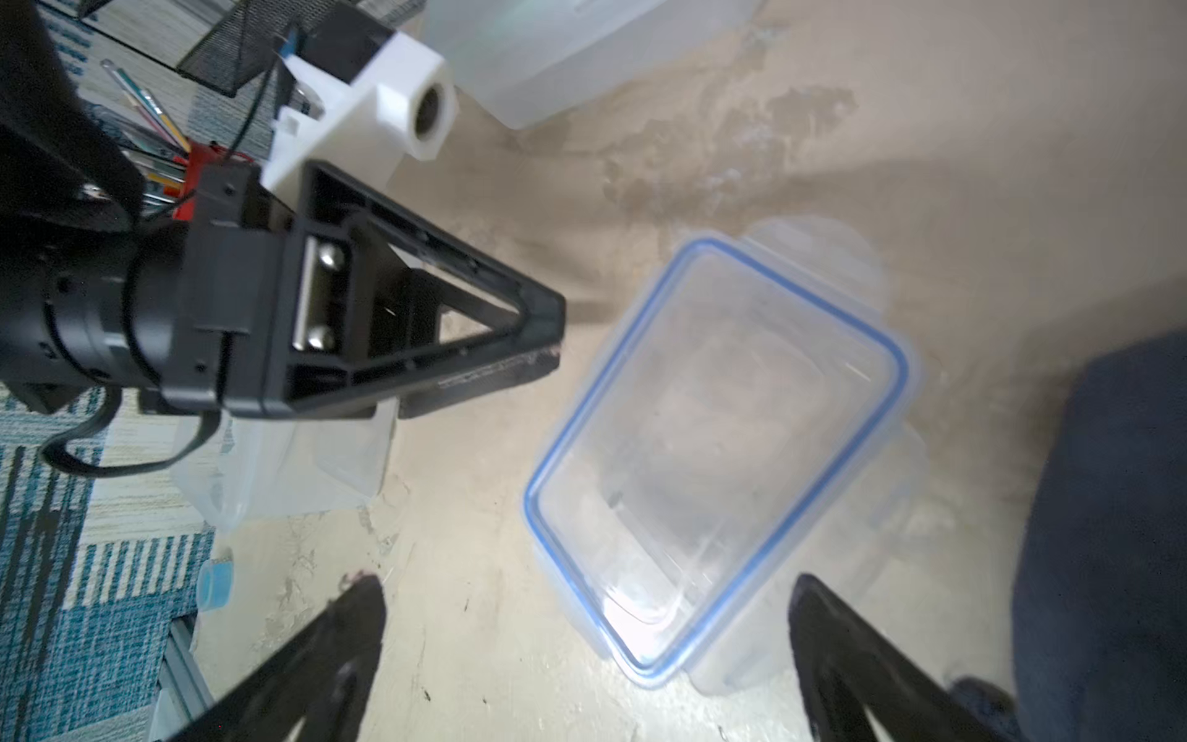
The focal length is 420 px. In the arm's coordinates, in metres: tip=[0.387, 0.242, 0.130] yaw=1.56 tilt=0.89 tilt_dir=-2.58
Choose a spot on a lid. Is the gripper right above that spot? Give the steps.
Lid: pixel (744, 392)
Where the gripper would land: (730, 547)
Gap right in the image ≈ 0.011 m
Gap up in the image ≈ 0.064 m
Image right, in the arm's axes = (cos(yaw), sin(yaw)) = (cos(1.56), sin(1.56)) = (0.011, 1.000)
Image up, in the arm's axes = (-sin(yaw), cos(yaw)) = (-1.000, 0.011)
Move = gap right * image right + gap up * image up = 0.011 * (0.011, 1.000) + 0.064 * (-1.000, 0.011) = (-0.064, 0.012) m
Target = tip + move = (0.387, 0.242) + (-0.064, 0.012) = (0.323, 0.254) m
Length of the move = sqrt((-0.064)^2 + 0.012^2) = 0.065 m
Lined up (within 0.02 m)? 0.065 >= 0.02, so no
